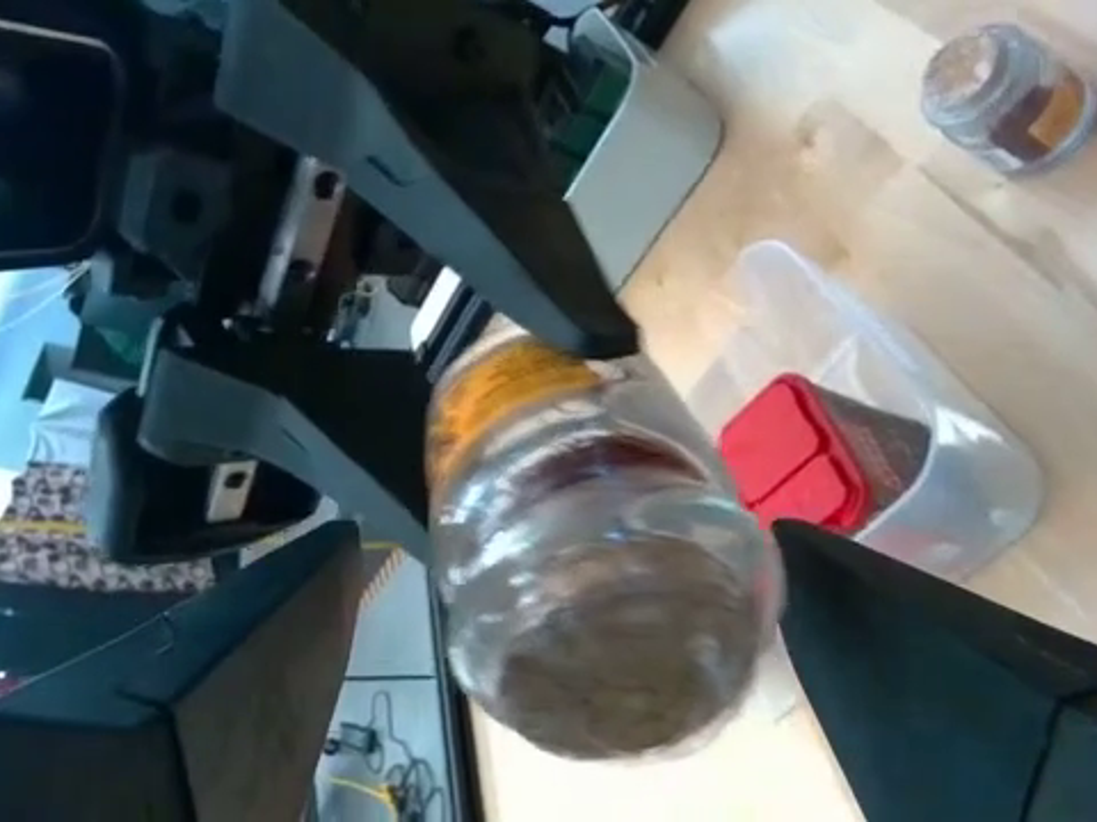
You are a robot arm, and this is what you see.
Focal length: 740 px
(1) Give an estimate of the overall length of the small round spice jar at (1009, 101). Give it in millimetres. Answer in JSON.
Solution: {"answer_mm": 64}
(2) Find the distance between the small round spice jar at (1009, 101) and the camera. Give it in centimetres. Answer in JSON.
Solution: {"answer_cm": 27.0}
